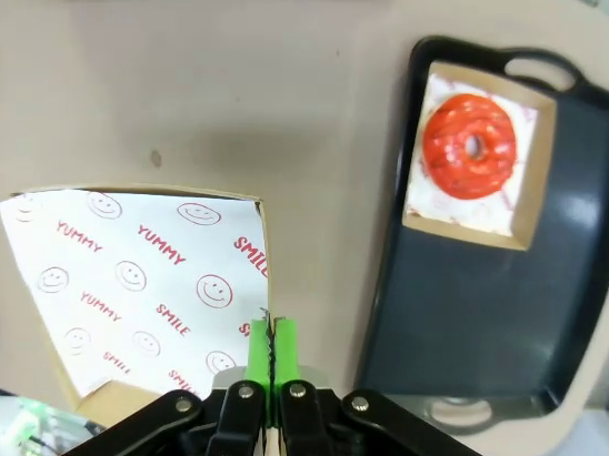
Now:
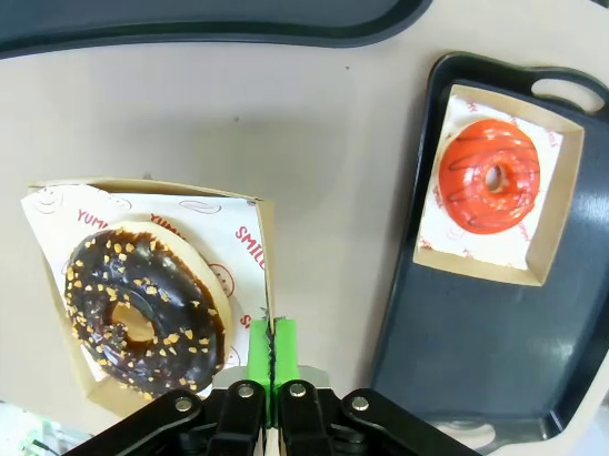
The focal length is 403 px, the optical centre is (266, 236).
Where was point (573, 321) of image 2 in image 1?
[562, 292]
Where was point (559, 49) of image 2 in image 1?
[531, 35]
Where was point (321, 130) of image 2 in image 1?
[315, 108]
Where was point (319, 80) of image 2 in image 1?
[312, 64]
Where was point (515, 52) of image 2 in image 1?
[489, 38]
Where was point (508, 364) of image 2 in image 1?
[500, 336]
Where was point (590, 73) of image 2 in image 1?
[560, 53]
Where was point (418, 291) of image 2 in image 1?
[410, 257]
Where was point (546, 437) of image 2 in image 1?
[543, 413]
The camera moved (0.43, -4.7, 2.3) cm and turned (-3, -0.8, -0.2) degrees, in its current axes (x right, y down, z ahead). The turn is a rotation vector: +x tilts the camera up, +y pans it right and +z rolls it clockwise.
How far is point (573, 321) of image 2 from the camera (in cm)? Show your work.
Same point in image 1: (562, 292)
Lens distortion: too large to triangulate
Depth by eye ≈ 34.4 cm
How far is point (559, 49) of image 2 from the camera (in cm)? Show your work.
Same point in image 1: (531, 35)
Lens distortion: too large to triangulate
Depth by eye ≈ 26.9 cm
